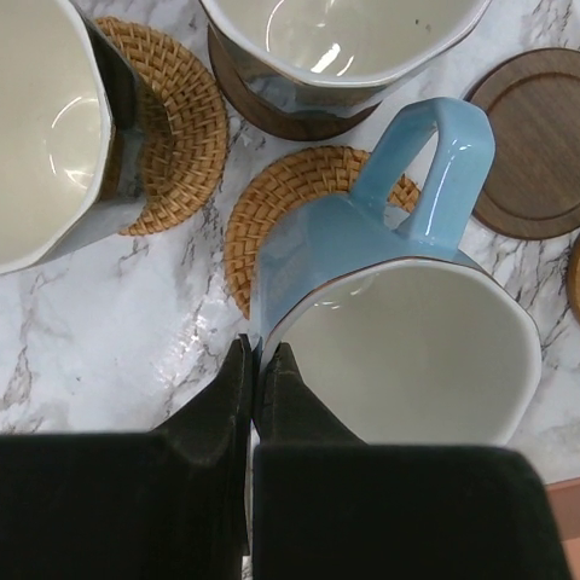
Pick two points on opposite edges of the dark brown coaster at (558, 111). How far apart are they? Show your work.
Actual span ~ 8.8 cm
Edge pixels: (549, 48), (557, 234)
Span in pixels = sqrt((557 - 549)**2 + (234 - 48)**2) = 186 px
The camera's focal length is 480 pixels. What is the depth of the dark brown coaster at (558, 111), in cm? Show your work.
Distance from the camera = focal length * actual span / span in pixels = 480 * 8.8 / 186 = 22.7 cm
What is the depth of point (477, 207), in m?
0.234
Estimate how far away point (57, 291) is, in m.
0.246
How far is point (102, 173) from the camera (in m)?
0.118
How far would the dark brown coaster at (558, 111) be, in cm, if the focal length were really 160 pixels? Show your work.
Distance from the camera = focal length * actual span / span in pixels = 160 * 8.8 / 186 = 7.6 cm
